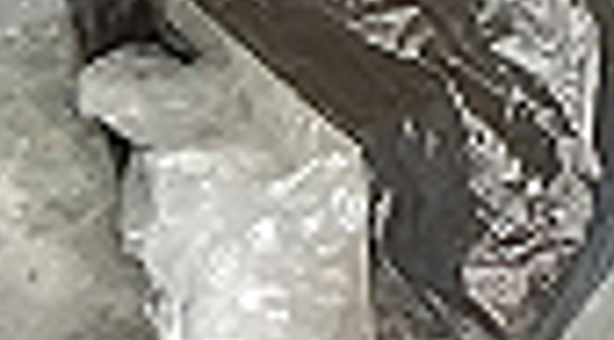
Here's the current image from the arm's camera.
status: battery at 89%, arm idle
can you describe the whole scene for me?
it's a very blurry, low-res close-up. a pale, crinkly, shiny thing that looks like plastic fills the lower middle, with a dark brown and black area beside it and more crumpled shiny material on the right. the left side is a mottled greyish surface.
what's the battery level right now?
89%
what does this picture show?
a blurry close-up of pale, wrinkled, plastic-looking material next to a dark area and some crumpled shiny stuff.
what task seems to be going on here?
it's hard to tell from such a blurry view, but it may involve handling plastic-looking packaging.
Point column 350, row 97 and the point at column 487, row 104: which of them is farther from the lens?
The point at column 487, row 104.
